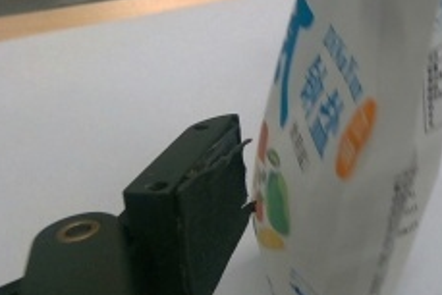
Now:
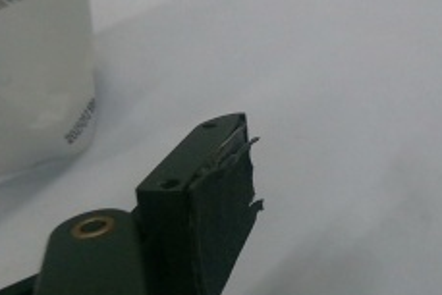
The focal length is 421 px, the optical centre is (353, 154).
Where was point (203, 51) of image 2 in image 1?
out of view
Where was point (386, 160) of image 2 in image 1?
out of view
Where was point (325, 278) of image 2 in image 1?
out of view
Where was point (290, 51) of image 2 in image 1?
out of view
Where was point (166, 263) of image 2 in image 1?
on the gripper
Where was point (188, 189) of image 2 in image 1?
on the gripper
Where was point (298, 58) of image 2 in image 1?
out of view
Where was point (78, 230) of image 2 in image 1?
on the gripper
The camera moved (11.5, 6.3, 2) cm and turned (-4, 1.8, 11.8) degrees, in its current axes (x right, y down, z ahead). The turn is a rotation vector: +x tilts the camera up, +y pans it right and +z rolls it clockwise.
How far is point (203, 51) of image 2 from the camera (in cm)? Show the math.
Match in image 1: out of view, so can't triangulate
Estimated depth ≈ 19.2 cm
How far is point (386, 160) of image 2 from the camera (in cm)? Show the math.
Match in image 1: out of view, so can't triangulate
Estimated depth ≈ 16.2 cm
